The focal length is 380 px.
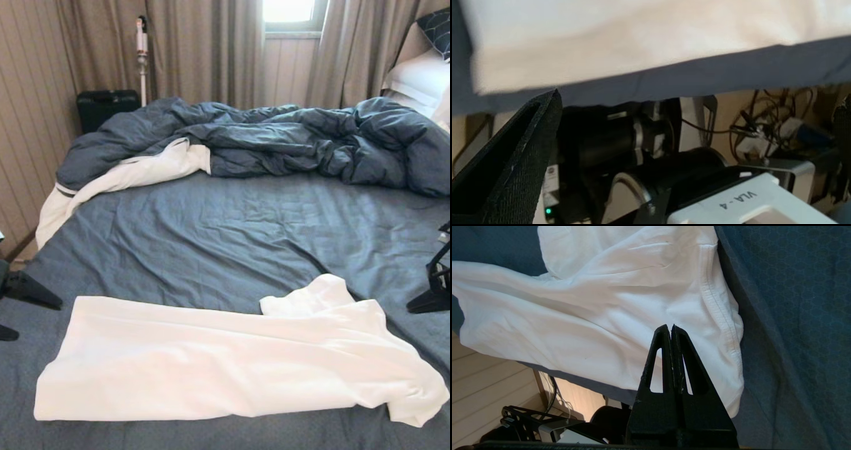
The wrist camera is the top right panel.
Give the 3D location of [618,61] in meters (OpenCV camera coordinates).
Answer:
(-0.024, -0.037, 0.276)

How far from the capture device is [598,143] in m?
0.786

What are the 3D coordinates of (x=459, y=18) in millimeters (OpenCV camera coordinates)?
(-114, -55, 229)

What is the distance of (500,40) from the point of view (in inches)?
8.31

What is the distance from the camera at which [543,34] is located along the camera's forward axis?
22.3cm

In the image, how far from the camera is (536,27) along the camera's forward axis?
8.64 inches

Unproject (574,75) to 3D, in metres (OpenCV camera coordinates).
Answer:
(-0.053, -0.025, 0.263)

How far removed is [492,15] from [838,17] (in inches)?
13.37

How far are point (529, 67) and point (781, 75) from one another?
0.326 meters

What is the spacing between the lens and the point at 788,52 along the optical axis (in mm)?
426

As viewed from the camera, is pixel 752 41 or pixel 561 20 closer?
pixel 561 20

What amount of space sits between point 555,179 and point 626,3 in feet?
1.899

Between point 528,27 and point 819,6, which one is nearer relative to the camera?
point 528,27

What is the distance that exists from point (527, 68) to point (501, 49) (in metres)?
0.025

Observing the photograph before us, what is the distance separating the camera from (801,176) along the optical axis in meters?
0.570

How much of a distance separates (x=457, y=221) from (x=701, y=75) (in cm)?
32.9

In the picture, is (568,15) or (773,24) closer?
(568,15)

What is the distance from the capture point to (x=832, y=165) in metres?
0.616

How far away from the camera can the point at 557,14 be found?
223mm

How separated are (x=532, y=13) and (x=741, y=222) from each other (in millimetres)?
359

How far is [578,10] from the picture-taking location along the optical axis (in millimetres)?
230
